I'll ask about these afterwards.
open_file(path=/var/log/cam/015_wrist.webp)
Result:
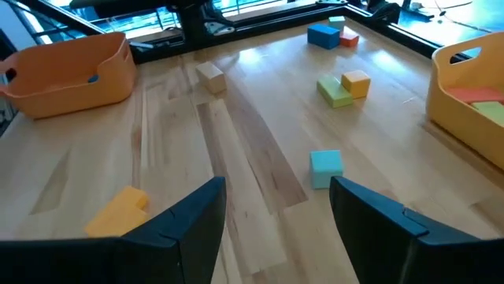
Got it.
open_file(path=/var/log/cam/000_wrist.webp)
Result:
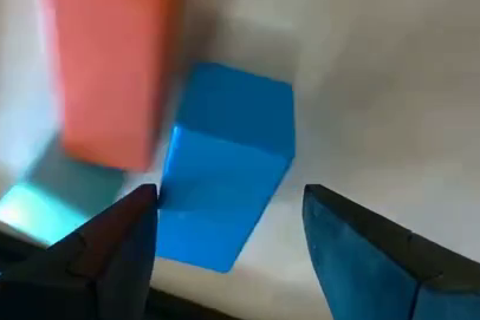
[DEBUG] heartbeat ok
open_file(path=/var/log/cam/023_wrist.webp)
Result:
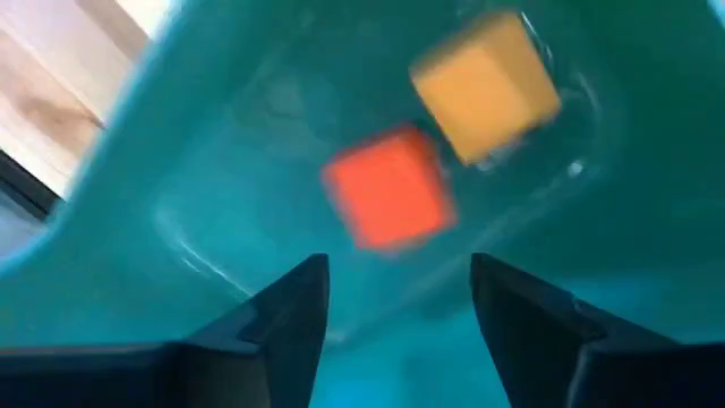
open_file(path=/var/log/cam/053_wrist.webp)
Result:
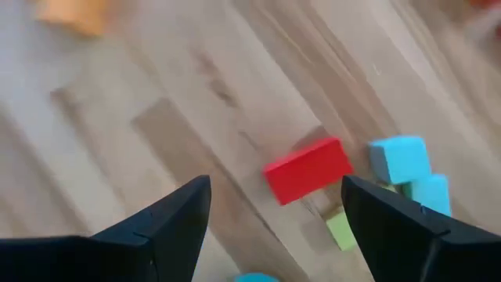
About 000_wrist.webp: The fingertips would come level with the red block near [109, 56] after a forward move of 0.5 cm.
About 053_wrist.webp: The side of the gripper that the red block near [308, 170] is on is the right.
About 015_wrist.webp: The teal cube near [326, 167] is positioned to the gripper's right.
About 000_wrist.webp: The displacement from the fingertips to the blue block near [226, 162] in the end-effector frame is 0.3 cm to the left, 1.5 cm up and 0.5 cm back.
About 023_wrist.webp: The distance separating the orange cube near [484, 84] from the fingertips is 5.6 cm.
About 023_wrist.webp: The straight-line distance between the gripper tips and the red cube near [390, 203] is 2.0 cm.
